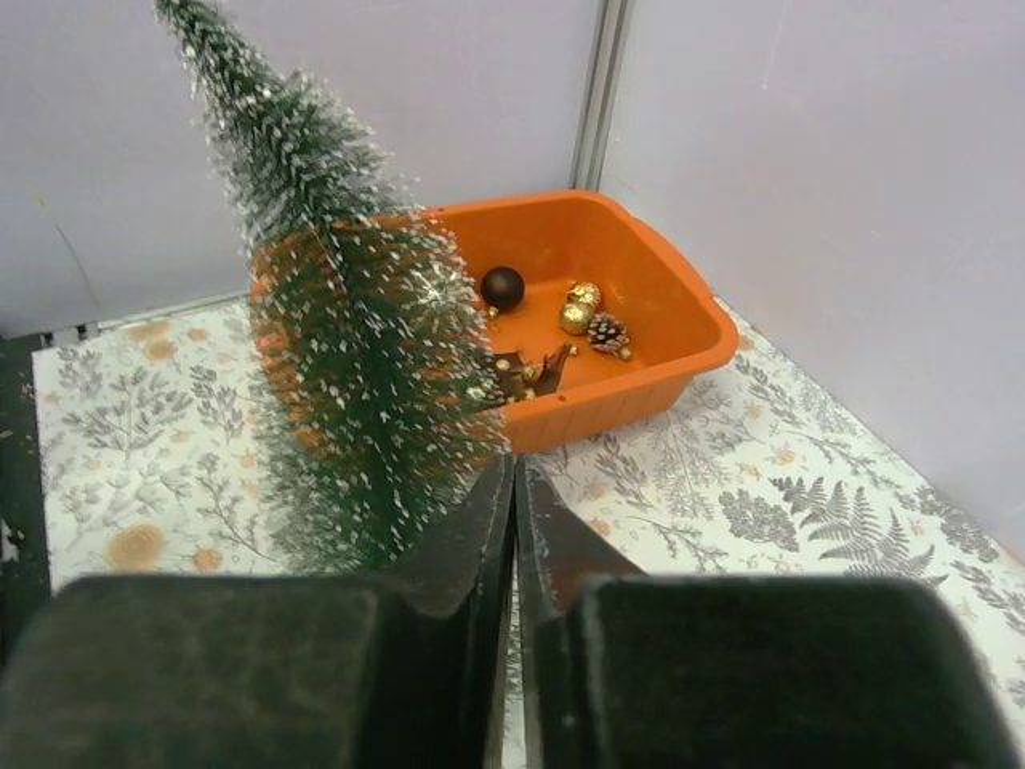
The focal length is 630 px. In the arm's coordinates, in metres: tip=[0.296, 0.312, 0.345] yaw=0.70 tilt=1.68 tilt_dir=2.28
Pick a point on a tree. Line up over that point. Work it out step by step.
Tree: pixel (369, 321)
Spot straight below the gripper: below the picture
Error right in the picture ≈ -0.048 m
Error up in the picture ≈ 0.080 m
Picture right, in the arm's axes = (cos(yaw), sin(yaw)) = (cos(0.70), sin(0.70)) = (0.765, 0.644)
Picture up, in the arm's axes = (-sin(yaw), cos(yaw)) = (-0.644, 0.765)
Move = error right × picture right + error up × picture up = -0.048 × (0.765, 0.644) + 0.080 × (-0.644, 0.765) = (-0.088, 0.030) m
New position = tip + move = (0.296, 0.312) + (-0.088, 0.030) = (0.208, 0.342) m
Length of the move = √((-0.088)² + 0.030²) = 0.093 m
Already lined up (within 0.02 m)? 0.093 ≥ 0.02, so no
